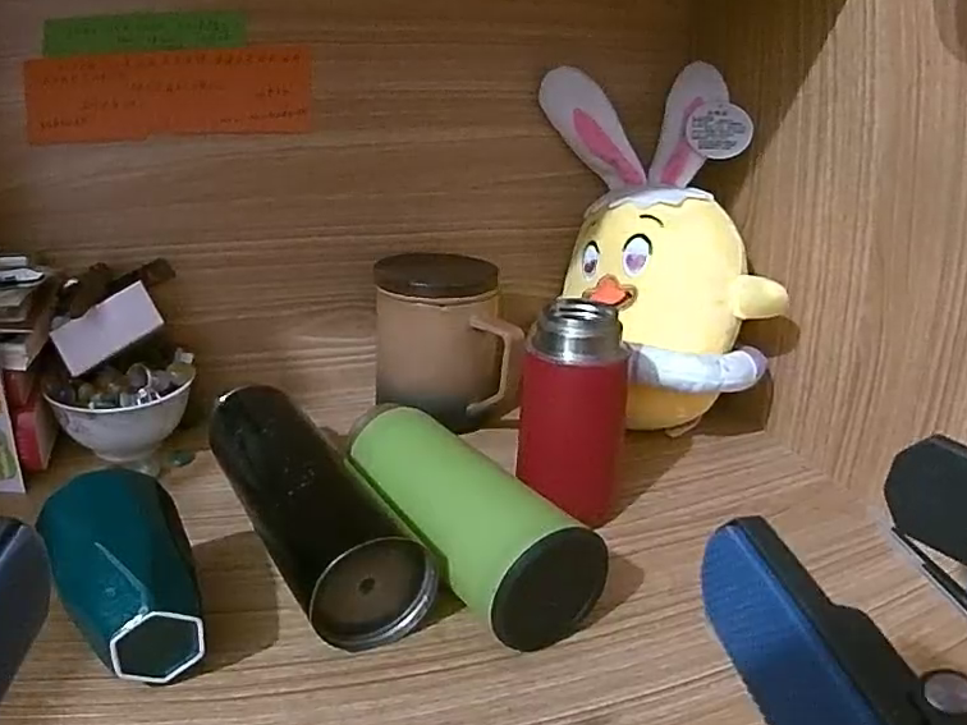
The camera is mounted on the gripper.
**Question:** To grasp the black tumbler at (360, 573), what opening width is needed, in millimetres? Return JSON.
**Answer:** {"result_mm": 60}

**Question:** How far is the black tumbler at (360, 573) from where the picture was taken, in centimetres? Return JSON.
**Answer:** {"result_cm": 34.1}

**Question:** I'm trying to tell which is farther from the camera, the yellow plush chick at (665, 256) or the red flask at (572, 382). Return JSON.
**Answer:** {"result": "yellow plush chick"}

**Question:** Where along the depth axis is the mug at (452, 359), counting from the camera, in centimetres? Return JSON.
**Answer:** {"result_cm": 54.3}

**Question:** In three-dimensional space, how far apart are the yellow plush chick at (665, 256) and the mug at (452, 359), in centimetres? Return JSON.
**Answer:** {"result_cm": 16.6}

